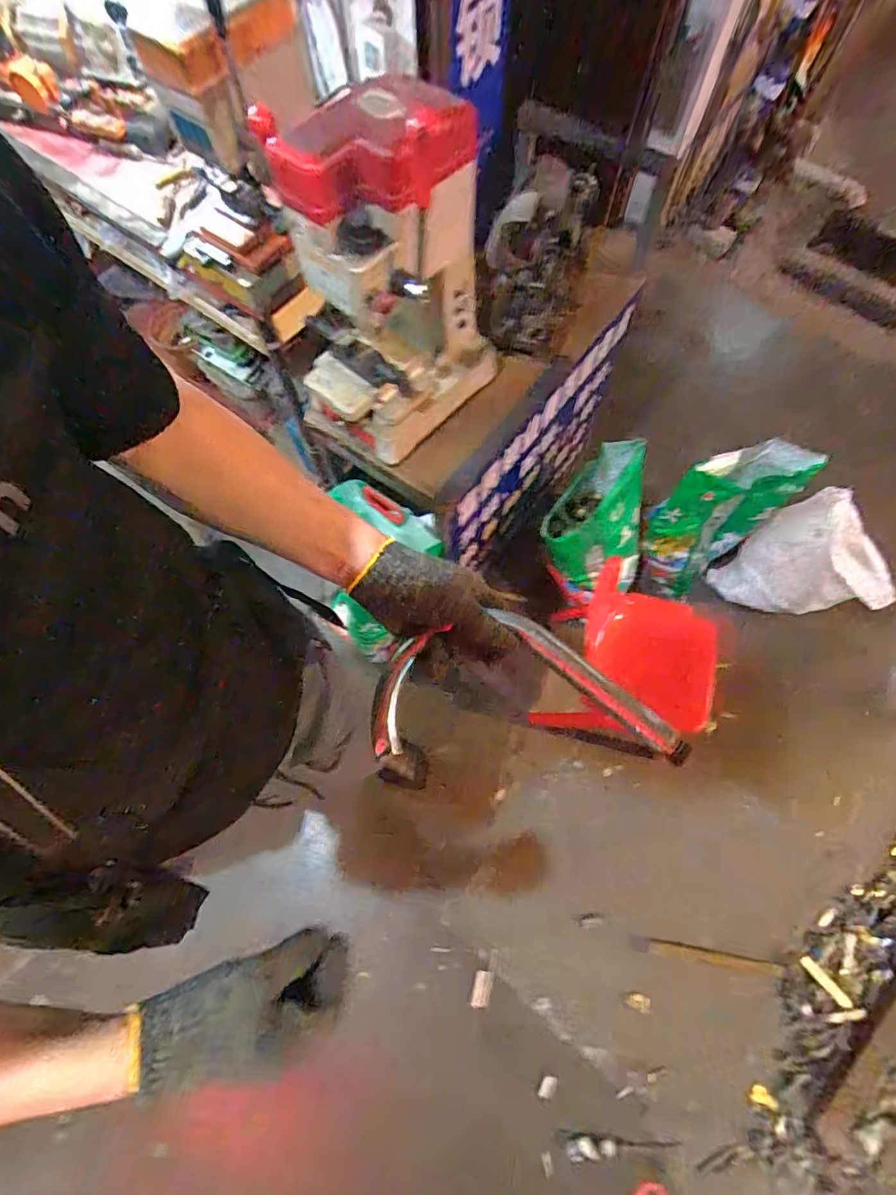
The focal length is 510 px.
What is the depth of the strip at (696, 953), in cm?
111.2
